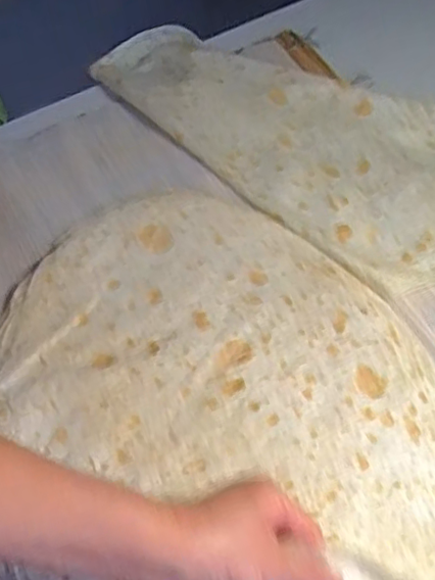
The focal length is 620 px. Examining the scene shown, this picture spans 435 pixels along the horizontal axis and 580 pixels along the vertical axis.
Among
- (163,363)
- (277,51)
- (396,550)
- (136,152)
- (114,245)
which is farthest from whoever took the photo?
(277,51)

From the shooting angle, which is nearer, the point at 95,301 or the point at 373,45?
the point at 95,301

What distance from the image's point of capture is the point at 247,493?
1.321 feet

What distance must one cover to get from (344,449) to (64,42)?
4.606 feet

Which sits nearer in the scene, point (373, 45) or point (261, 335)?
point (261, 335)

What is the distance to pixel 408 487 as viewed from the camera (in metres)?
0.482

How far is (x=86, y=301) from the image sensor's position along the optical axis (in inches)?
22.00

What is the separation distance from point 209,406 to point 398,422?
0.491 ft

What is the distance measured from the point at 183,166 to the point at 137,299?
167mm

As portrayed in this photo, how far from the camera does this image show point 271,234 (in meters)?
0.600

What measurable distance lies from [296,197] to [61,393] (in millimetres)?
303

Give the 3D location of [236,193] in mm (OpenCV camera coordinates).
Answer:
(18, -96, 633)

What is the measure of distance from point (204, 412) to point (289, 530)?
0.131m

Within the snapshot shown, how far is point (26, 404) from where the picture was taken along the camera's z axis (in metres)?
0.509

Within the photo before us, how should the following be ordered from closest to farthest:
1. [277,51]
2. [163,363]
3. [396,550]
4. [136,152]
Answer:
[396,550] → [163,363] → [136,152] → [277,51]

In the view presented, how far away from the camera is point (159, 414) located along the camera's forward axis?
506 millimetres

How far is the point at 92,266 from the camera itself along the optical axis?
581mm

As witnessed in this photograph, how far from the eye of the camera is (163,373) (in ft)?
1.716

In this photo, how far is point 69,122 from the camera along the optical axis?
2.285 ft

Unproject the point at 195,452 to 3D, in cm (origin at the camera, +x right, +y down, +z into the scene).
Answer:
(-1.8, 13.0, 49.4)

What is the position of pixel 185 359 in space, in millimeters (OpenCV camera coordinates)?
(-28, 60, 531)

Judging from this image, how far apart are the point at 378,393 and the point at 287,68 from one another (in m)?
0.395

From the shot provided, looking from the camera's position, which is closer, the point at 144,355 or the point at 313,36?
the point at 144,355
